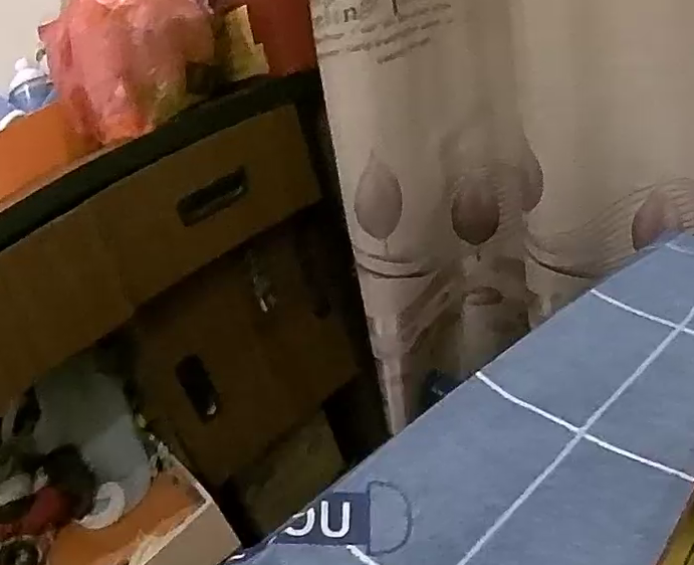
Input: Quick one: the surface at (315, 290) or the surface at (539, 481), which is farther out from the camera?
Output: the surface at (315, 290)
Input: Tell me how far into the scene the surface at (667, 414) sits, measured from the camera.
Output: 0.293 m
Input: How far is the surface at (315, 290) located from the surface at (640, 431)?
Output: 0.604 m
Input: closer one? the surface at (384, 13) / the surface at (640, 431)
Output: the surface at (640, 431)
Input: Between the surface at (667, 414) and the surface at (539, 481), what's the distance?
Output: 0.085 m
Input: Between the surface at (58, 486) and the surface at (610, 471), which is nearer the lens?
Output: the surface at (610, 471)
